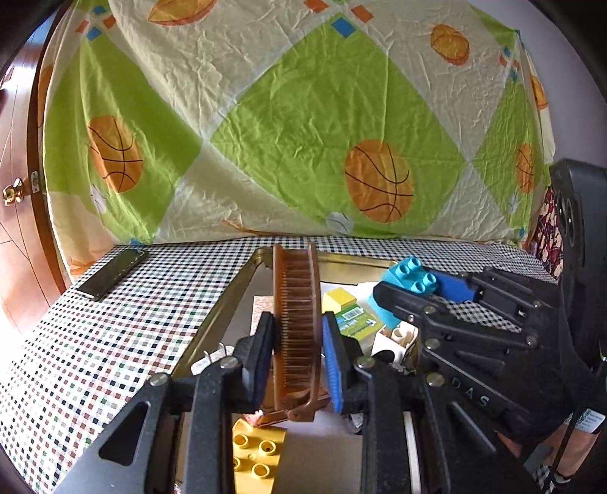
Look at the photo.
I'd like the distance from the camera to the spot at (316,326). 11.4 centimeters.
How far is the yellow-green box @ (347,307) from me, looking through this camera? 23.8 centimeters.
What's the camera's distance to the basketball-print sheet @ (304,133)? 34.6 centimeters.
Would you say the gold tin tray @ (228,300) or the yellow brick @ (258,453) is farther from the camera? The gold tin tray.
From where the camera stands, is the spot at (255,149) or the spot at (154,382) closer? The spot at (154,382).
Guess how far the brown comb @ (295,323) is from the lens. 11.5 centimeters.
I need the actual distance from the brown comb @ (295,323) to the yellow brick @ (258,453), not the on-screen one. 8.0 centimeters.
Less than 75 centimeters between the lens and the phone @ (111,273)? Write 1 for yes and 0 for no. 1
